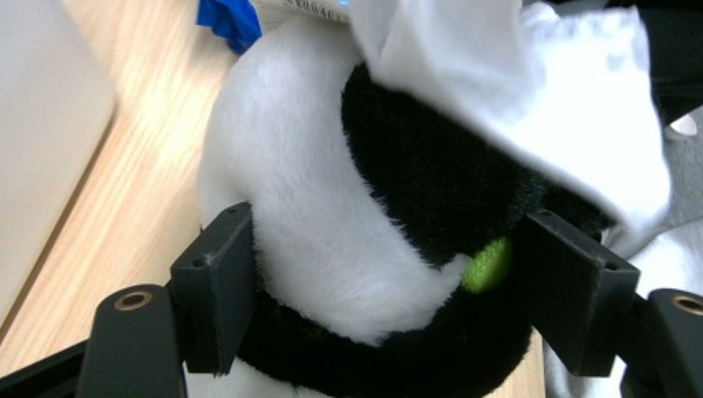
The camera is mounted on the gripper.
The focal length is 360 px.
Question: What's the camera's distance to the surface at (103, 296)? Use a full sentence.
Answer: From the viewpoint of this photo, the surface at (103, 296) is 21 cm away.

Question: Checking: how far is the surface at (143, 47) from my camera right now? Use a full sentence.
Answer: The surface at (143, 47) appears at a camera distance of 29 cm.

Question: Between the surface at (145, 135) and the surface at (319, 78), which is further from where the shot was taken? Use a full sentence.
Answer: Of the surface at (319, 78) and the surface at (145, 135), the camera is farther from the surface at (145, 135).

